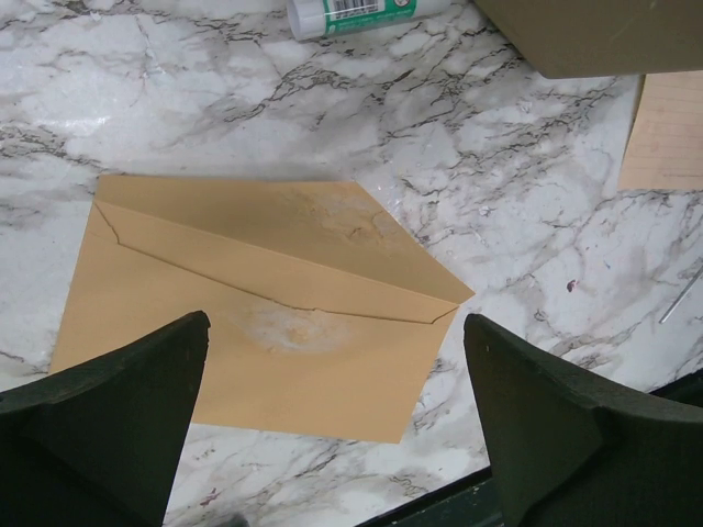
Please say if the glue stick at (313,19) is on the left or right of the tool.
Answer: Left
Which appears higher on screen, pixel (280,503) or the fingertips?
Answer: The fingertips
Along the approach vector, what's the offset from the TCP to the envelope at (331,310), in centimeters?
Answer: About 6.5 centimeters
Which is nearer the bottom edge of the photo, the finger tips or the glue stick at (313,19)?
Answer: The finger tips
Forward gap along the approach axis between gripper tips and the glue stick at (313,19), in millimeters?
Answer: About 130 millimeters
